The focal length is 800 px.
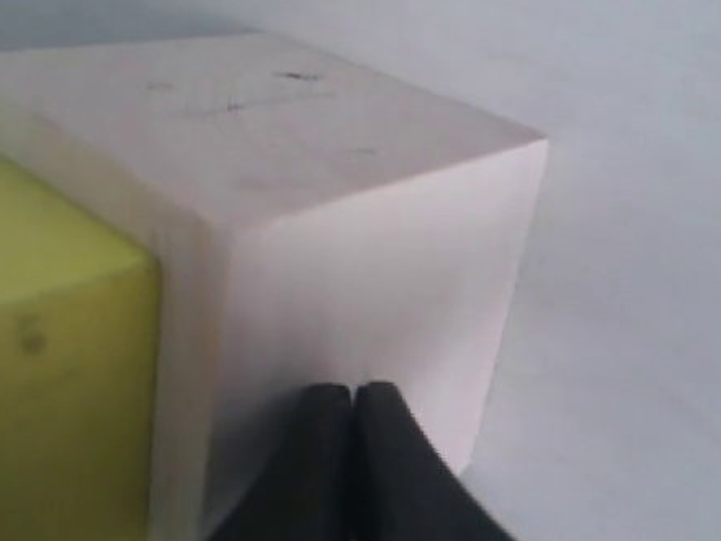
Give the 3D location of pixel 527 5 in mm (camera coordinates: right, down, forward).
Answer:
(31, -49, 147)

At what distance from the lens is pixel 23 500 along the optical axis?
101mm

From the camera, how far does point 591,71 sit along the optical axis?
0.143 m

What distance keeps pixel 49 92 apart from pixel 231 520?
0.269 feet

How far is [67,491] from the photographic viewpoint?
10.6cm

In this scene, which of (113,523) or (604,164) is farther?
(604,164)

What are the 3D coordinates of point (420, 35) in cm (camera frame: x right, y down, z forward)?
(1.3, -4.9, 16.5)

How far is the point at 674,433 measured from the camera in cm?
15.3

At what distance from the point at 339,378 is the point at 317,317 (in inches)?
0.59

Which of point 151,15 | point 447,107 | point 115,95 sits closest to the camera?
point 115,95

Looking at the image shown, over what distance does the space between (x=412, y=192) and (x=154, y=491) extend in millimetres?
58

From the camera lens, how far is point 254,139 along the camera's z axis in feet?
0.409

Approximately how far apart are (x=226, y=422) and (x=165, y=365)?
11 millimetres

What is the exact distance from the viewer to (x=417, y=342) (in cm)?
14.2

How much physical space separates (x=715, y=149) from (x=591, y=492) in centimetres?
7.5

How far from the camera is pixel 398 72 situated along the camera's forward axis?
17.1 cm

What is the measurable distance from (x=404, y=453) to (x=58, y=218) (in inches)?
2.22

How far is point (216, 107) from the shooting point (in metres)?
0.137

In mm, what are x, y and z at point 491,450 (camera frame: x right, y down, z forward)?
(29, 40, 183)

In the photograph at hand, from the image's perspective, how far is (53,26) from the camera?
10.19 inches

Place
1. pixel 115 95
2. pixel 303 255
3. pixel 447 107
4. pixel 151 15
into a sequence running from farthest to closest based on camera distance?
pixel 151 15
pixel 447 107
pixel 115 95
pixel 303 255

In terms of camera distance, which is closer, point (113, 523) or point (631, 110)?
point (113, 523)
